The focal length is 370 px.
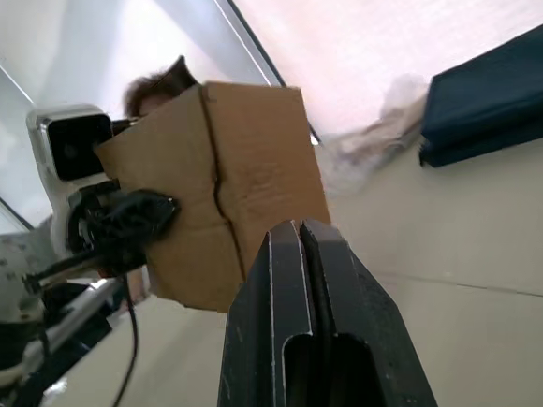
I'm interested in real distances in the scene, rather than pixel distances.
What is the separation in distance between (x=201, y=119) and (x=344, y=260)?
10.6 centimetres

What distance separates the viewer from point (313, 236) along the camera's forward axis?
80 mm

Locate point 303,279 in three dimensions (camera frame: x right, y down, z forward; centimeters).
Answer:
(0.6, 1.4, 6.8)

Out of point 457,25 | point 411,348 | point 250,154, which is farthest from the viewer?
point 457,25

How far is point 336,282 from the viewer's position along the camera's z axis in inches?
2.62

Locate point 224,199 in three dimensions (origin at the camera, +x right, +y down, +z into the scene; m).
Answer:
(-0.021, -0.002, 0.162)

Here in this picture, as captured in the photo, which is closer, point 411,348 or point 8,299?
point 411,348

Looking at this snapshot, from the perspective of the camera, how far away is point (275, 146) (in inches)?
6.83

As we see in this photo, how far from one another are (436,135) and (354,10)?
1.721 feet

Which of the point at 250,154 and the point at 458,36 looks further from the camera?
the point at 458,36

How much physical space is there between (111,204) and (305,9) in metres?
0.83

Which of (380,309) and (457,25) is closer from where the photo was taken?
(380,309)

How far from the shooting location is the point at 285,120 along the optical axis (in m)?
0.18

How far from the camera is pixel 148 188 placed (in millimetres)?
210

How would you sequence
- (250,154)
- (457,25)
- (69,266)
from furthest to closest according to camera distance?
1. (457,25)
2. (69,266)
3. (250,154)

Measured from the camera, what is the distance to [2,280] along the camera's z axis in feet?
0.87

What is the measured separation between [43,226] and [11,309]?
6.4 cm

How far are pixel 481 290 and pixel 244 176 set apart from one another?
8.94 inches

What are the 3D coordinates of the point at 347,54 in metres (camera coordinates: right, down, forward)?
(0.190, -0.371, 0.901)

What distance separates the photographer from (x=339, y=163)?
64.1cm

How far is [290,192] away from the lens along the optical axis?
17.7 cm

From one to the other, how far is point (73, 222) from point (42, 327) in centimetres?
12.0

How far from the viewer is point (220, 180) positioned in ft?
0.53
